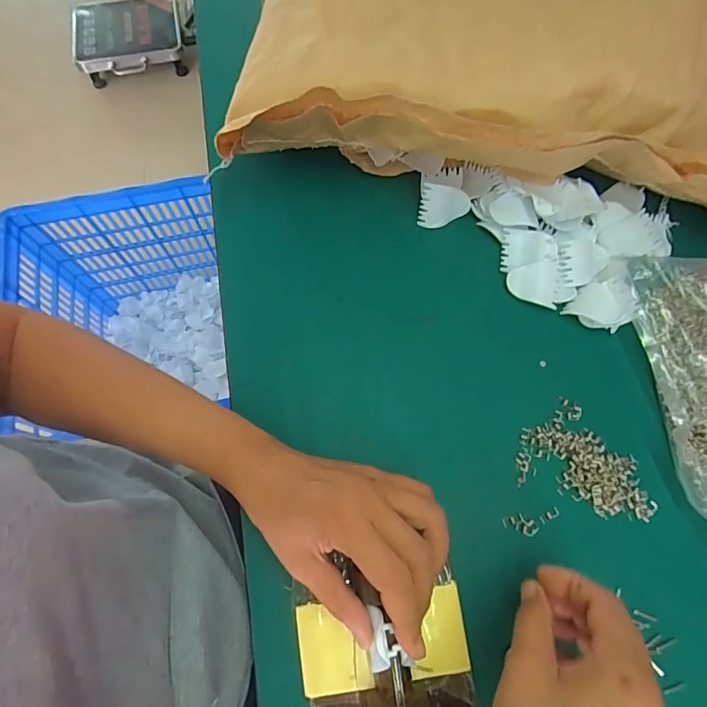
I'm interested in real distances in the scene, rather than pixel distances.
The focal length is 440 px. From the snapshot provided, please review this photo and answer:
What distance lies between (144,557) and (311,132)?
36.1 cm

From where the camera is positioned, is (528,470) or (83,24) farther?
(83,24)

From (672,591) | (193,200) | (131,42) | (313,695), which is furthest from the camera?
(131,42)

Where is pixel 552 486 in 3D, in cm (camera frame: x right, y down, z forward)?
(15.0, 10.0, 33.2)

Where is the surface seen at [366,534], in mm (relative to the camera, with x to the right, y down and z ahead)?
(7, 100, 242)

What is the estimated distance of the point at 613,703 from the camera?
196 millimetres

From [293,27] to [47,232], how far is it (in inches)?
28.07

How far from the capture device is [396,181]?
42.7 centimetres

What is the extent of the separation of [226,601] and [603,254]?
0.453 metres

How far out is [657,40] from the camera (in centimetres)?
34.0

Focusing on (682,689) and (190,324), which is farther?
(190,324)

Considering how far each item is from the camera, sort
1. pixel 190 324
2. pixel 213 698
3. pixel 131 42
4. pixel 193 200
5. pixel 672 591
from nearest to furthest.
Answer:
pixel 672 591 → pixel 213 698 → pixel 193 200 → pixel 190 324 → pixel 131 42

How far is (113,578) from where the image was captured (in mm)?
274

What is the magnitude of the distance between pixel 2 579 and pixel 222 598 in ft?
0.761

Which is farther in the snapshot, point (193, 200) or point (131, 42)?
point (131, 42)

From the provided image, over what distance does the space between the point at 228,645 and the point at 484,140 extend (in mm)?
466

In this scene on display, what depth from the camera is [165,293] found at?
3.560 feet

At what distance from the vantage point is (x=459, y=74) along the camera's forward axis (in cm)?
35.7

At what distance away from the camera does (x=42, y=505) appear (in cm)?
21.5

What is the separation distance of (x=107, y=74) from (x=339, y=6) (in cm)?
131.4

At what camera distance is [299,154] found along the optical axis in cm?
41.5

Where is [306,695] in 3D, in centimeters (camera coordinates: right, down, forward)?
(-3.0, 21.5, 27.7)

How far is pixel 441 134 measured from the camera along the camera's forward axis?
0.341 meters
